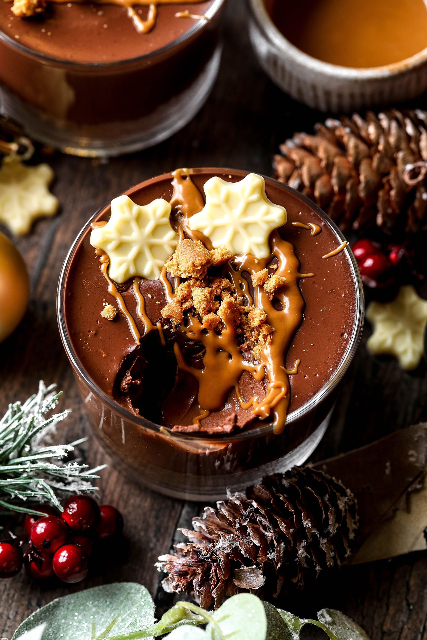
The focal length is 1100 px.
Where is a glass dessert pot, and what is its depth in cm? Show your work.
Location: (259, 437)
Endpoints: (95, 432), (354, 263)
Size in pixels = sqrt((354 - 95)^2 + (432 - 263)^2) = 309 px
True size: about 8.5 cm
Distance = focal length * true size / size in pixels = 1100 * 8.5 / 309 = 30.3 cm
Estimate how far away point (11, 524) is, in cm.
33.3
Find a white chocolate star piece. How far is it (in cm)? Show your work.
Location: (238, 215)
Endpoints: (206, 203), (274, 228)
Size in pixels = sqrt((274 - 206)^2 + (228 - 203)^2) = 72 px
True size: about 2.0 cm
Distance = focal length * true size / size in pixels = 1100 * 2.0 / 72 = 30.6 cm
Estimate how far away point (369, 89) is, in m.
0.361
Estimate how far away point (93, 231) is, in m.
0.307
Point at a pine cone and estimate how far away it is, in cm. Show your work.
Location: (265, 538)
Endpoints: (163, 580), (354, 501)
Size in pixels = sqrt((354 - 163)^2 + (580 - 501)^2) = 207 px
True size: about 5.6 cm
Distance = focal length * true size / size in pixels = 1100 * 5.6 / 207 = 29.8 cm
